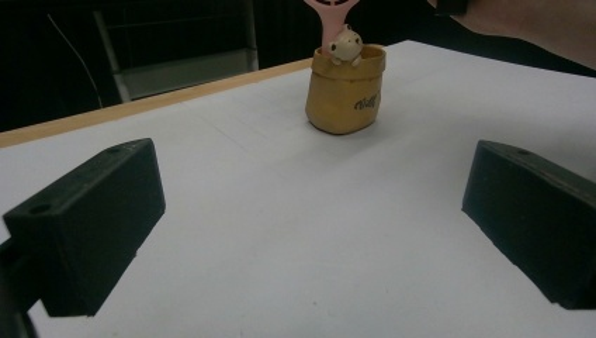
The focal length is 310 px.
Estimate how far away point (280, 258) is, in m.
0.193
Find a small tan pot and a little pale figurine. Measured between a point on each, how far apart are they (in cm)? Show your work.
Small tan pot: at (345, 89), depth ≈ 29.9 cm
Little pale figurine: at (346, 45), depth ≈ 27.1 cm
Gap in the image plane ≈ 3.2 cm
Depth gap = 29.9 − 27.1 = 2.8 cm
Total distance = √(gap in the image plane² + depth gap²) = √(3.2² + 2.8²) = 4.3 cm
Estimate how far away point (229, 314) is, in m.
0.163
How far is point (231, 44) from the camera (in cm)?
177.5
